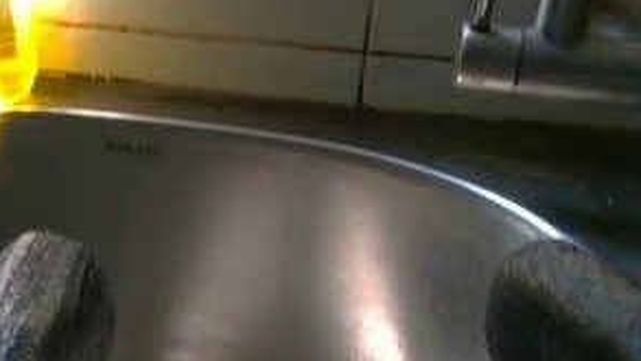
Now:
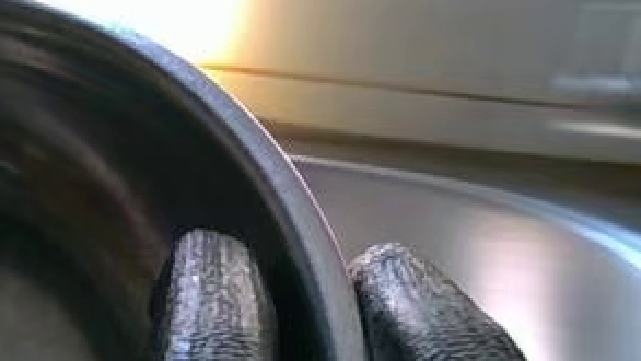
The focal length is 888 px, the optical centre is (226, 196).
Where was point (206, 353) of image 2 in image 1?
on the gripper
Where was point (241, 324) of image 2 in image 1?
on the gripper
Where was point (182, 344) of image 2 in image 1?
on the gripper
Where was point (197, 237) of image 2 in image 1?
on the gripper
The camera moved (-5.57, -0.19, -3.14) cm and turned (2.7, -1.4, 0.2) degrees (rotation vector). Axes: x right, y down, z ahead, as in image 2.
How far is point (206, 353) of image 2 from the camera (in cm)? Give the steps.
Match in image 1: it moves with the camera, so can't triangulate
Depth by eye ≈ 7.2 cm
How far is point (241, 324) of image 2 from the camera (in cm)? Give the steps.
Match in image 1: it moves with the camera, so can't triangulate
Depth by eye ≈ 7.7 cm
